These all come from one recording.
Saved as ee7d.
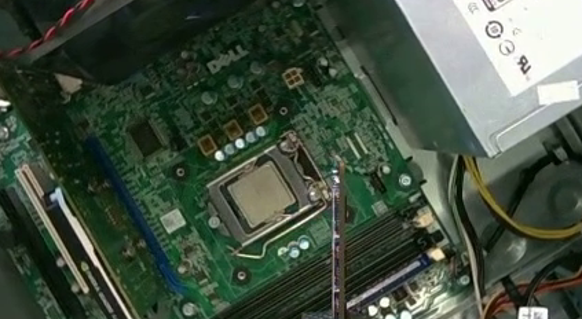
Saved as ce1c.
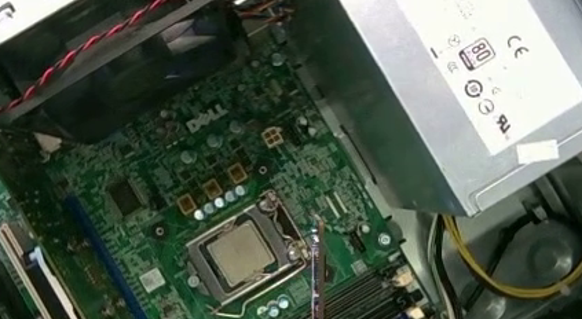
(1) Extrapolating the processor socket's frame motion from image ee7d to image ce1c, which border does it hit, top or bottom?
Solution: bottom
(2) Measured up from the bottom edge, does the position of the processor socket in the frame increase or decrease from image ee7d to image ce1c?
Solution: decrease
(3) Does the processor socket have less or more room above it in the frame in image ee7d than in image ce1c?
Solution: less
